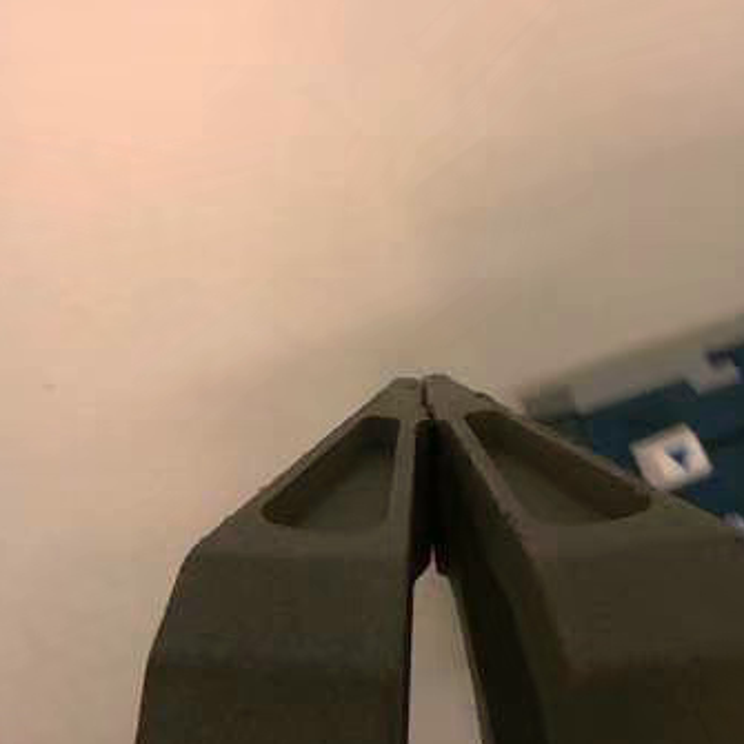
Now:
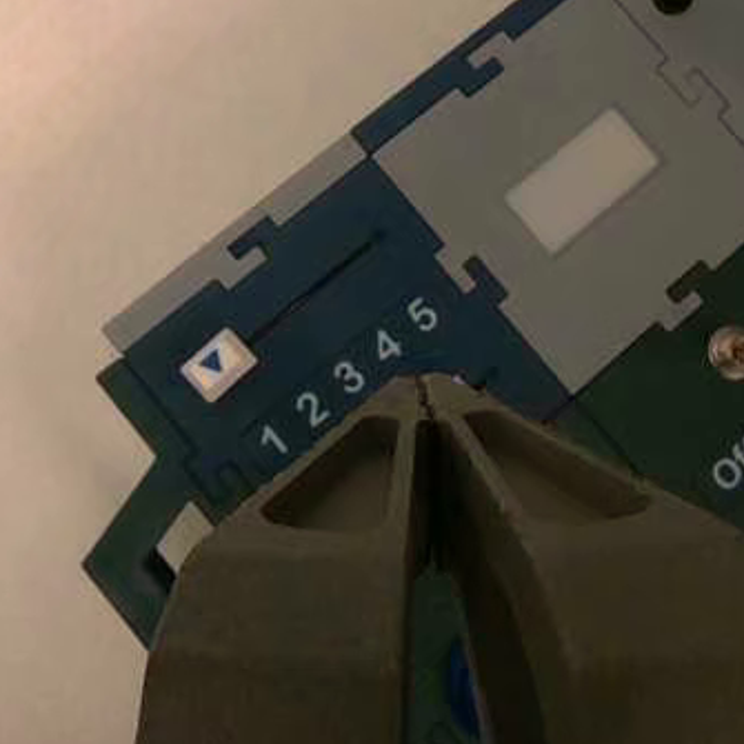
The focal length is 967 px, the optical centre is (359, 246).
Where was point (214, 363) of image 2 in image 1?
[682, 458]
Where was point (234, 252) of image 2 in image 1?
[711, 360]
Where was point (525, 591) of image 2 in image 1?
on the gripper
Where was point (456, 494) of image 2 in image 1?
on the gripper
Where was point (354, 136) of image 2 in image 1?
out of view
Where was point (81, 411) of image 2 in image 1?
hidden
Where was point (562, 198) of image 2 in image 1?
out of view
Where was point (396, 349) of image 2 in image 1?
out of view
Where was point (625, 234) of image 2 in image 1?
out of view
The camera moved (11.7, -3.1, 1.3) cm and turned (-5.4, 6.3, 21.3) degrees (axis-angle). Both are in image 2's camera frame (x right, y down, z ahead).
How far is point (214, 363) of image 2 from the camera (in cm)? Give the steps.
Match in image 1: (682, 458)
Lens distortion: small
With the camera's turn undone = (682, 458) rotated by (5.4, -6.3, -21.3) degrees = (603, 254)
Disparity in x = 603 - 214 = 389 px
Pixels from centre = 603 - 359 = 244 px
Depth = (focal length * move right - pixels from centre * move ahead) / disparity = (967 * 11.7 - 244 * 1.3) / 389 = (11313.9 - 317.2) / 389 = 10996.7 / 389 = 28.3 cm
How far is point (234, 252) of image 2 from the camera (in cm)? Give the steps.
Match in image 1: (711, 360)
Lens distortion: small
With the camera's turn undone = (711, 360) rotated by (5.4, -6.3, -21.3) degrees = (597, 156)
Disparity in x = 597 - 234 = 363 px
Pixels from centre = 597 - 359 = 238 px
Depth = (focal length * move right - pixels from centre * move ahead) / disparity = (967 * 11.7 - 238 * 1.3) / 363 = (11313.9 - 309.4) / 363 = 11004.5 / 363 = 30.3 cm
